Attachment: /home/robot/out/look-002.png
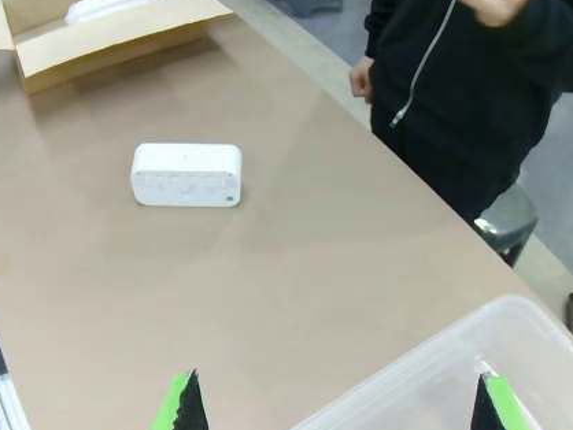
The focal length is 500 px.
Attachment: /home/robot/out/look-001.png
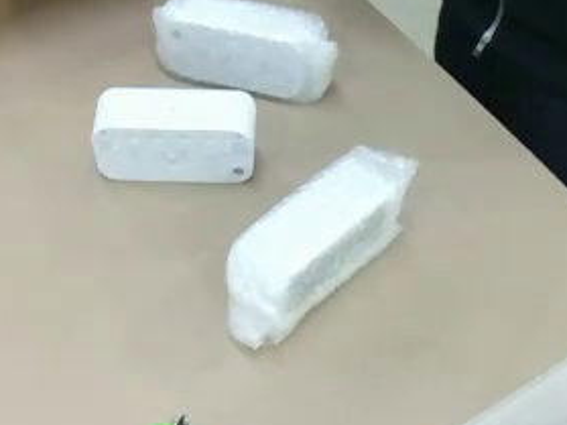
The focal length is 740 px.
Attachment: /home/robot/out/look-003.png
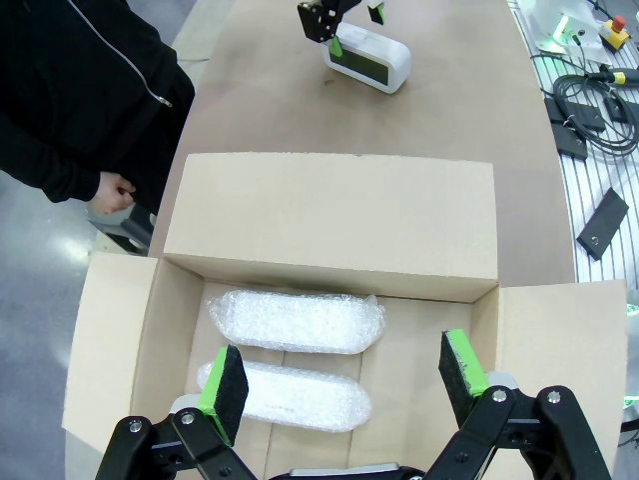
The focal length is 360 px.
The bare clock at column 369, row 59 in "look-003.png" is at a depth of 47 centimeters.
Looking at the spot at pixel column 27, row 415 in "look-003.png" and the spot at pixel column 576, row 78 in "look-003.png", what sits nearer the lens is the spot at pixel column 576, row 78 in "look-003.png".
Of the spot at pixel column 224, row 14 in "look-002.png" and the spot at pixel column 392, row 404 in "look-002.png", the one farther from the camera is the spot at pixel column 224, row 14 in "look-002.png".
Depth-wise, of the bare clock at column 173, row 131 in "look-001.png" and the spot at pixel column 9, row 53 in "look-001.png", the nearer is the bare clock at column 173, row 131 in "look-001.png".
